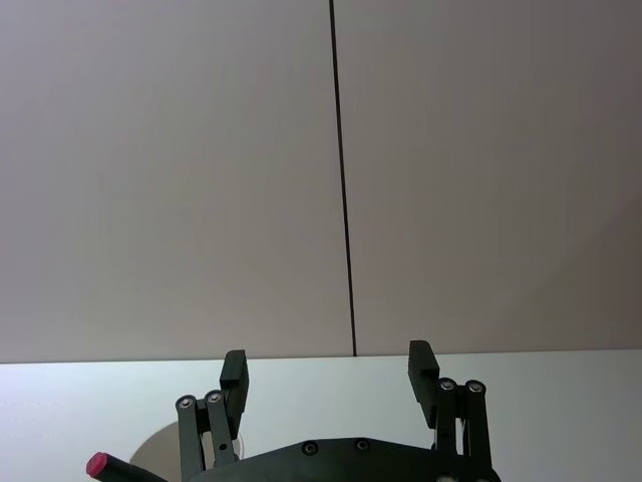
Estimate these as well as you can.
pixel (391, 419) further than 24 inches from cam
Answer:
no
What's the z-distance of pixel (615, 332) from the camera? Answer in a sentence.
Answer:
The camera sees pixel (615, 332) at a depth of 20.1 inches.
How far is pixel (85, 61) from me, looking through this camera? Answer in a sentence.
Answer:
The depth of pixel (85, 61) is 17.1 inches.
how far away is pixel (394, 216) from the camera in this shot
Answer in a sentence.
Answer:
The distance between the camera and pixel (394, 216) comes out to 18.7 inches.
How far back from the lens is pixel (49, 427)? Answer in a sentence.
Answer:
From the lens, pixel (49, 427) is about 19.6 inches away.
